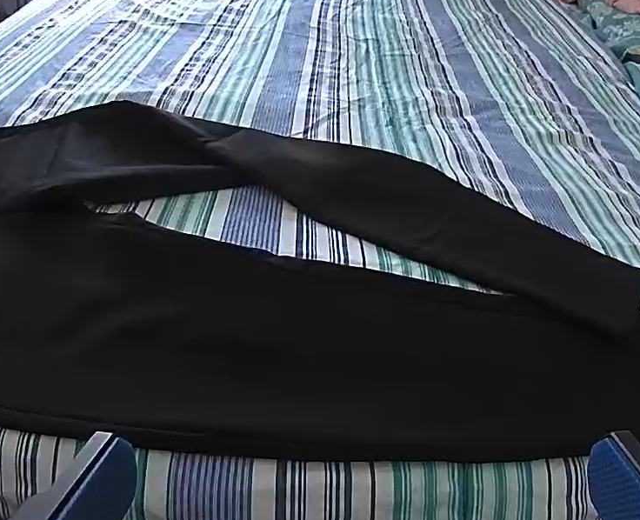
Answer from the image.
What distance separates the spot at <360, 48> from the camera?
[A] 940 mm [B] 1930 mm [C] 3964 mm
A

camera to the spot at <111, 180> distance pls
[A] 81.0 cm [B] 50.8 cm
B

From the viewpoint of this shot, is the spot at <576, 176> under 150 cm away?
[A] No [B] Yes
B

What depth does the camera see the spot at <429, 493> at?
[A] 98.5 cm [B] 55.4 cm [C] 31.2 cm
C

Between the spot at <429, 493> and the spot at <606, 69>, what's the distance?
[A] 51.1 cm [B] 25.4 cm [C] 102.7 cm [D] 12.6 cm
C

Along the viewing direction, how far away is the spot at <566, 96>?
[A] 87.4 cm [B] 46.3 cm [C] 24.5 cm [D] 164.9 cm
A

